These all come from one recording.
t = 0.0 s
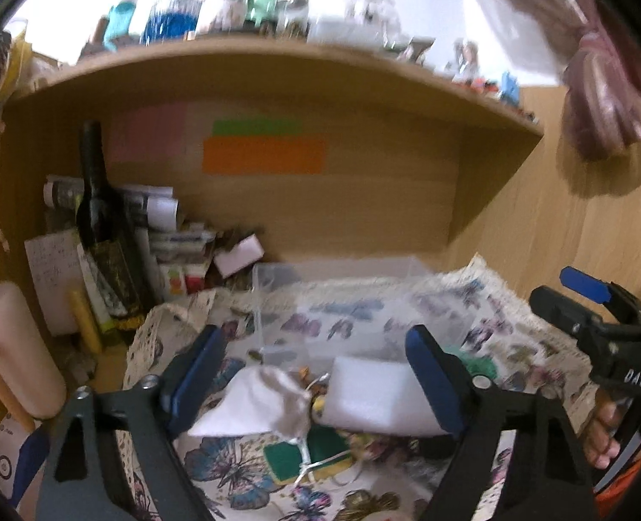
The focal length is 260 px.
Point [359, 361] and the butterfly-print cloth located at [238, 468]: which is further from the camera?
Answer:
Point [359, 361].
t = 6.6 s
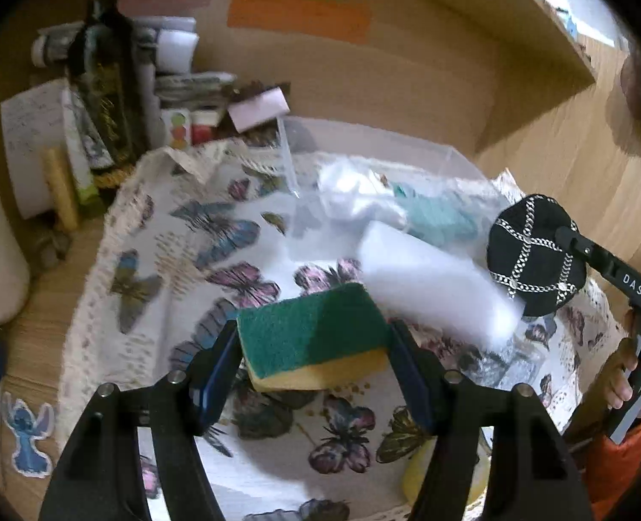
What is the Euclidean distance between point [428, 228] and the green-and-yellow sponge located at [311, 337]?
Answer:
0.168 metres.
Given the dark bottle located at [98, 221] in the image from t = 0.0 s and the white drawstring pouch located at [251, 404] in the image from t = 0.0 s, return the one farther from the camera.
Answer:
The dark bottle.
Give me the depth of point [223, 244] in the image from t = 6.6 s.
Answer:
0.213 metres.
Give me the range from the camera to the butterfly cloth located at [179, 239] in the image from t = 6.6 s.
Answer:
0.203 metres.
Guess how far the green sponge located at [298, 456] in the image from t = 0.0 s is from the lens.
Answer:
0.175 metres.
